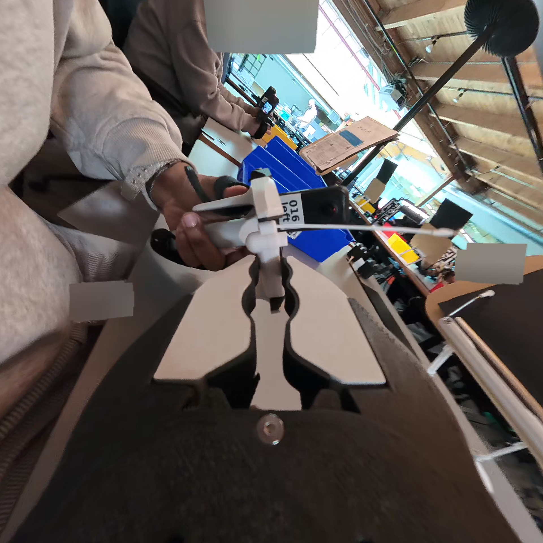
The scene depth at the point at x=515, y=108 is 399 cm.
The distance between the lens and the point at x=509, y=73 is 291 cm.
In the real scene, the point at x=509, y=73 and the point at x=152, y=347 are separated by 491 cm, point to point.
The distance separating the point at x=424, y=335 and the point at x=291, y=378 is roughly 325 cm.
Relative to the camera, the point at x=291, y=378 sits at a depth of 8 cm.
The distance of the point at x=40, y=350 from the point at x=87, y=49 is about 29 cm.
